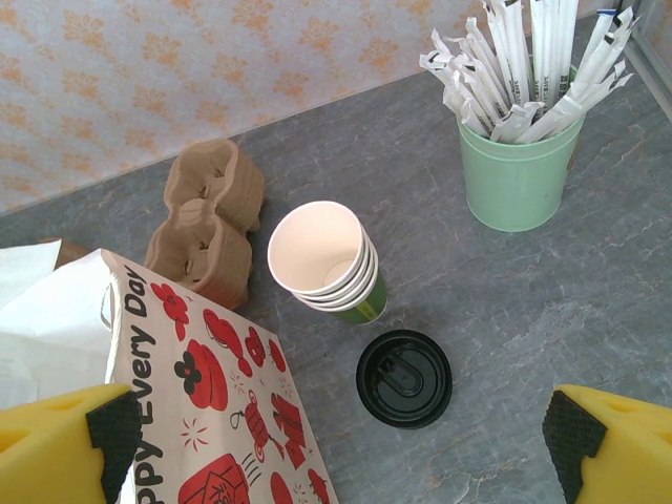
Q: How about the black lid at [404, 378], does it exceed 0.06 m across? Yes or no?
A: Yes.
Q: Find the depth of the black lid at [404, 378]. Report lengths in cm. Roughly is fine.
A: 40 cm.
